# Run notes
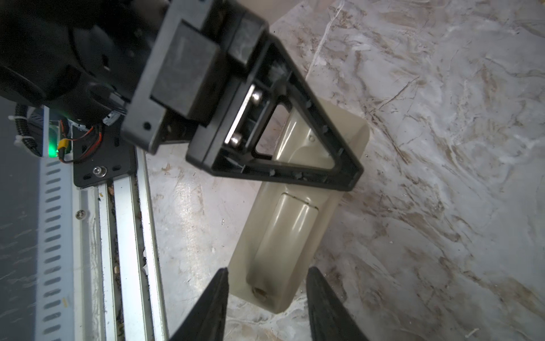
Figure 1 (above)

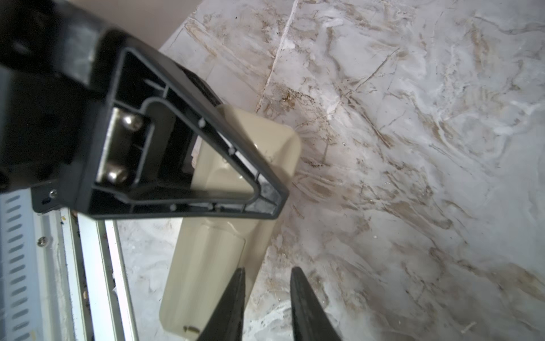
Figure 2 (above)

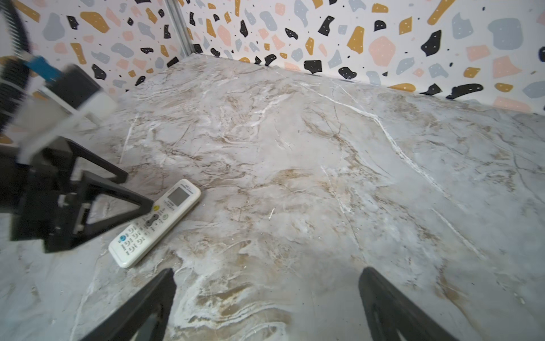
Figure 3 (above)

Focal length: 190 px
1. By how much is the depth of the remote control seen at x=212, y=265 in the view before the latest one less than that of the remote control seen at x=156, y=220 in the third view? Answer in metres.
0.179 m.
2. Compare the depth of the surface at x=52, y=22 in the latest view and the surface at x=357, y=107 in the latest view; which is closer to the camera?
The surface at x=357, y=107 in the latest view.
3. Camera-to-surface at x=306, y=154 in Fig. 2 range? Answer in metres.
About 0.233 m.
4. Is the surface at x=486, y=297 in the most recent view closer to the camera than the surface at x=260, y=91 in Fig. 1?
Nope.
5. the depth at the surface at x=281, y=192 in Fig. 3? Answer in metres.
About 0.306 m.
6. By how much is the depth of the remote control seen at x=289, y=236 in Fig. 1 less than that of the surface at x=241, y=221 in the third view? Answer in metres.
0.172 m.
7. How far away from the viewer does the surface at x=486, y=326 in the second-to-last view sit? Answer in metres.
About 0.185 m.
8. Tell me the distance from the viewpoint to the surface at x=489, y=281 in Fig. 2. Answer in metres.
About 0.194 m.
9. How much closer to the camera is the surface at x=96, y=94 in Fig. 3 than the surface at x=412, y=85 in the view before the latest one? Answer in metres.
0.060 m.
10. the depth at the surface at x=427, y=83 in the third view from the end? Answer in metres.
About 0.291 m.
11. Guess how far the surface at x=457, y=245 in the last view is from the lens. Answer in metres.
About 0.231 m.
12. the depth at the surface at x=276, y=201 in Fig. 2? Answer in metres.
About 0.086 m.
